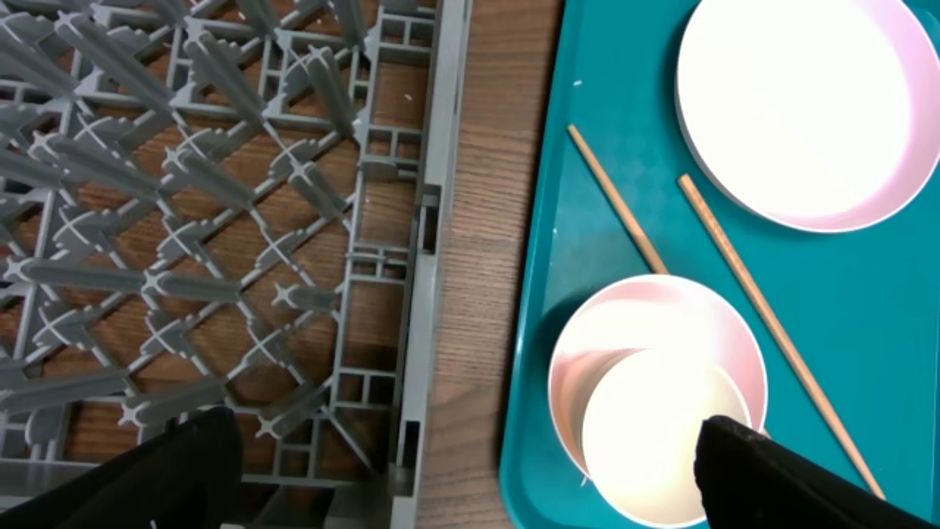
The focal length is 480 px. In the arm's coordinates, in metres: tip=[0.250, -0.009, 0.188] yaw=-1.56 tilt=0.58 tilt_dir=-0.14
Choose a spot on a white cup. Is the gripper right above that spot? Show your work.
White cup: pixel (657, 440)
Where the gripper would land: (437, 360)
Gap right in the picture ≈ 0.096 m
Gap up in the picture ≈ -0.028 m
Picture right, in the arm's axes = (cos(yaw), sin(yaw)) = (cos(-1.56), sin(-1.56)) = (0.011, -1.000)
Picture up, in the arm's axes = (-sin(yaw), cos(yaw)) = (1.000, 0.011)
Move = gap right · picture right + gap up · picture up = 0.096 · (0.011, -1.000) + (-0.028) · (1.000, 0.011) = (-0.027, -0.096) m
Target = tip + move = (0.250, -0.009) + (-0.027, -0.096) = (0.223, -0.105) m
Distance to move = √((-0.027)² + (-0.096)²) = 0.100 m
Lined up (within 0.02 m)? 0.100 ≥ 0.02, so no
